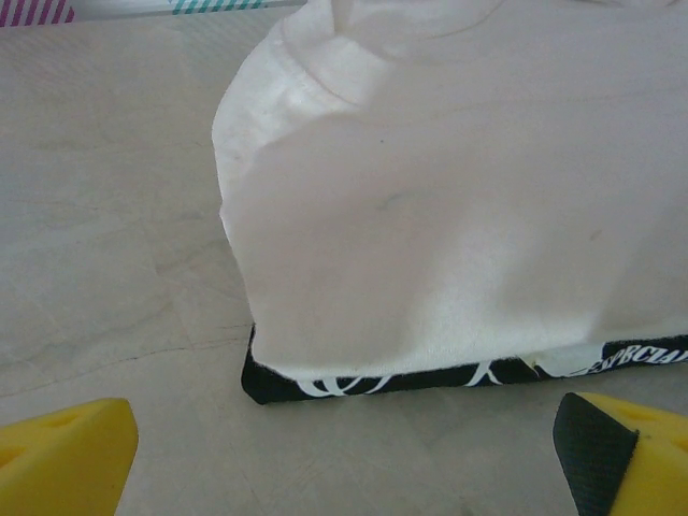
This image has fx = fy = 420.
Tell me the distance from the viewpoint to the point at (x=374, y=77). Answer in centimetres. 15.1
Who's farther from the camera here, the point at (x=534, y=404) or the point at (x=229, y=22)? point at (x=229, y=22)
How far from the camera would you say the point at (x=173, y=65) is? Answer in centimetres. 31.4
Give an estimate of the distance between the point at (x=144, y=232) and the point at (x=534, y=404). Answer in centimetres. 18.8
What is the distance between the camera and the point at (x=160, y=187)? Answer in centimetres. 22.9
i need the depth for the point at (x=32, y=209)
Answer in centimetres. 22.5
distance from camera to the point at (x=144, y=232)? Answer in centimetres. 20.9
